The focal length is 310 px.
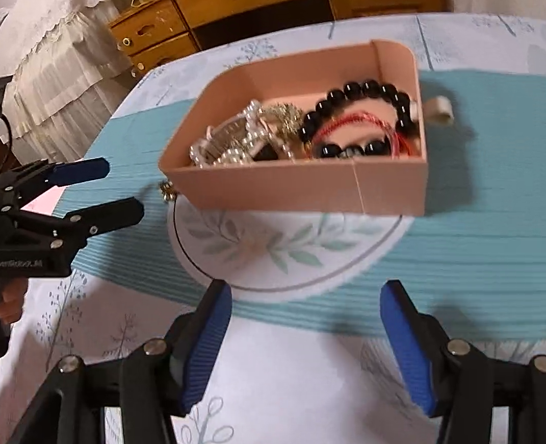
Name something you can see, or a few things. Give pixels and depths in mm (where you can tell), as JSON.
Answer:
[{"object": "white round emblem", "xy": [279, 256], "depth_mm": 189}, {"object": "small white ring", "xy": [441, 111]}]

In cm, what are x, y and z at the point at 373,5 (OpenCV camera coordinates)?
(27.3, -61.6, 70.3)

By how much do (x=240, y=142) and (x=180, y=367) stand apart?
20.0cm

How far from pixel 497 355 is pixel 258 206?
169mm

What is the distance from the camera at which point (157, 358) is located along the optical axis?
0.249 feet

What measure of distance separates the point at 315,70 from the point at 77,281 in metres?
0.29

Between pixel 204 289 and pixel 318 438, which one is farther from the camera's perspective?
pixel 204 289

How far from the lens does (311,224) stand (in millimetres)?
193

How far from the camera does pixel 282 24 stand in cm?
84.3

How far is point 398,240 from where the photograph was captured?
6.53 inches

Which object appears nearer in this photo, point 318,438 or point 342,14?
point 318,438

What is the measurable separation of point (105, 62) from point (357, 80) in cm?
126.2

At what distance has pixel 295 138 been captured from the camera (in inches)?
8.95

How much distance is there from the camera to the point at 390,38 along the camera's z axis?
282 mm

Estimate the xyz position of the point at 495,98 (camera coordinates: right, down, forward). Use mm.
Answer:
(177, -98, 190)

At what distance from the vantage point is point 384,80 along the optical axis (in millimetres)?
228

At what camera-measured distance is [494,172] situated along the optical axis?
0.16m
